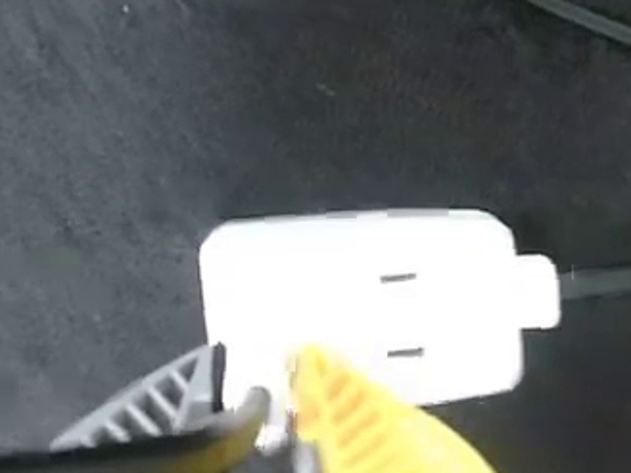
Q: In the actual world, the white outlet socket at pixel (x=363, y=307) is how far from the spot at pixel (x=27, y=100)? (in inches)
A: Around 2.3 inches, point to point.
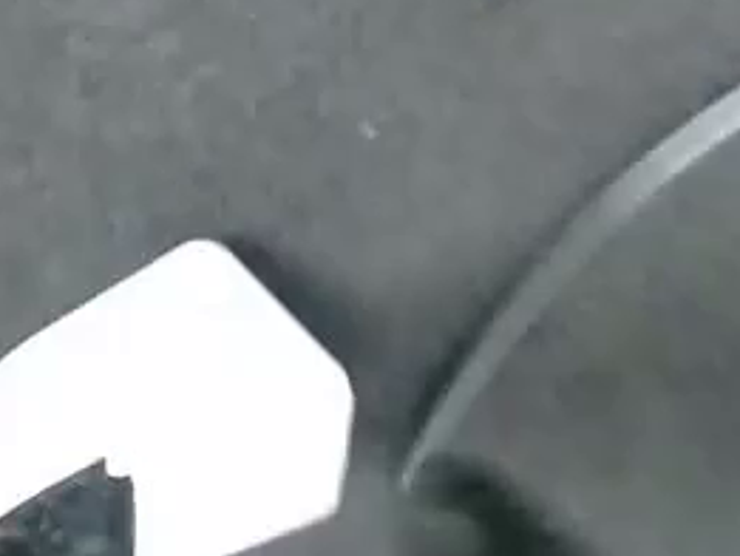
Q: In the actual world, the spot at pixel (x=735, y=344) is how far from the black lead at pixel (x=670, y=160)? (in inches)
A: Around 1.0 inches, point to point.
